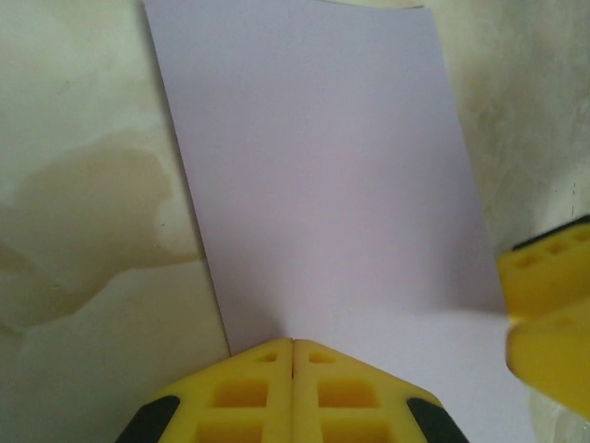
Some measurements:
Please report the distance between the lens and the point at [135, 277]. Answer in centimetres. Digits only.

7.1

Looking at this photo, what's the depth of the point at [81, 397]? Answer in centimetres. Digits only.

6.6

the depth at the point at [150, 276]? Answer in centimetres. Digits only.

7.3

